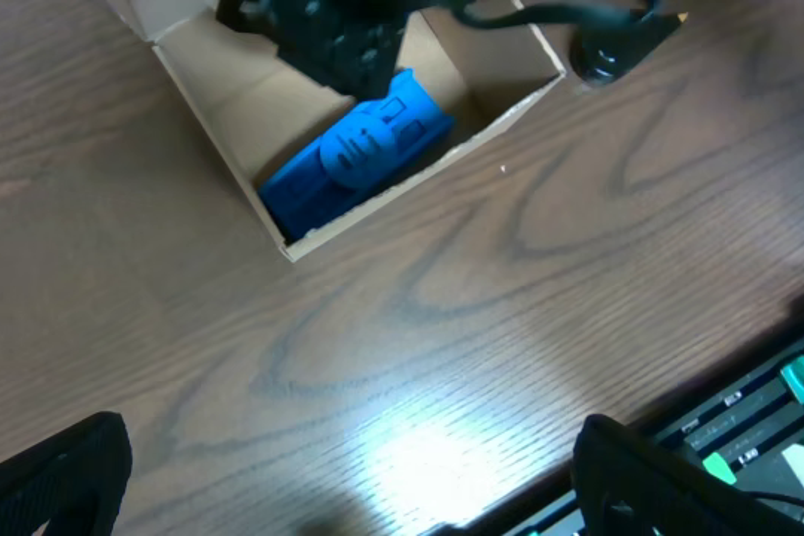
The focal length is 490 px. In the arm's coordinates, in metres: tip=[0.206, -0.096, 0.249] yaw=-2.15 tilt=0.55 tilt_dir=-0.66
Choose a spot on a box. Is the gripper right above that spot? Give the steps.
Box: at (487, 72)
Going straight down, the gripper lands at: (327, 348)
Gap right in the image ≈ 0.109 m
Gap up in the image ≈ 0.195 m
Image right, in the arm's axes = (cos(yaw), sin(yaw)) = (cos(-2.15), sin(-2.15)) = (-0.547, -0.837)
Image up, in the arm's axes = (-sin(yaw), cos(yaw)) = (0.837, -0.547)
Move = gap right * image right + gap up * image up = 0.109 * (-0.547, -0.837) + 0.195 * (0.837, -0.547) = (0.104, -0.198) m
New position = tip + move = (0.206, -0.096) + (0.104, -0.198) = (0.310, -0.294) m
Length of the move = sqrt(0.104^2 + (-0.198)^2) = 0.224 m
Lined up (within 0.02 m)? 0.224 >= 0.02, so no
